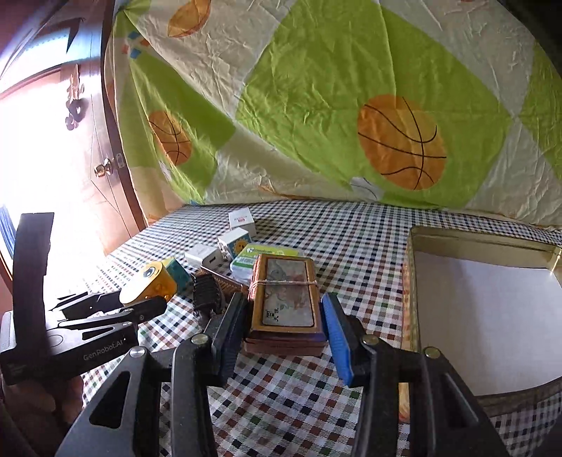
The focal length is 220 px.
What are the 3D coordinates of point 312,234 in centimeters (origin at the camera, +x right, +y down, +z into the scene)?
(4.5, -1.2, 33.7)

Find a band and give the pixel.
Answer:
(287, 283)

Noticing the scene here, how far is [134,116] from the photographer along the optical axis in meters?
0.45

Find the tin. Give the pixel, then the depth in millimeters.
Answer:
(415, 281), 146 millimeters

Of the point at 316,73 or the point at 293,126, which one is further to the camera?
the point at 293,126

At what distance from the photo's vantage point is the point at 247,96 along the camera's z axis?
1.092 ft

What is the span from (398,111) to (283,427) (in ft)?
1.33

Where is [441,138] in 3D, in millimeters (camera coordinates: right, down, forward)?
(253, -165, 246)

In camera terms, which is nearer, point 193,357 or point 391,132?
point 193,357

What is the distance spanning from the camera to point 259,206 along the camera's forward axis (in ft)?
1.54

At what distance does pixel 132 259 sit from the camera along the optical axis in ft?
1.18

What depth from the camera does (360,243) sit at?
0.966 ft

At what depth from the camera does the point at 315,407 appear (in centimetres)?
12.1

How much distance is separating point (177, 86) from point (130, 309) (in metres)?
0.51

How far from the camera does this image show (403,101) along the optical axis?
24.4 cm

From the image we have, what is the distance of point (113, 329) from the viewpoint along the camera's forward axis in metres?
0.10

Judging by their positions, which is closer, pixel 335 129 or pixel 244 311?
pixel 244 311

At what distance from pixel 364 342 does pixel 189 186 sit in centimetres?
53.9

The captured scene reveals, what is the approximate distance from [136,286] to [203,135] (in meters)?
0.37
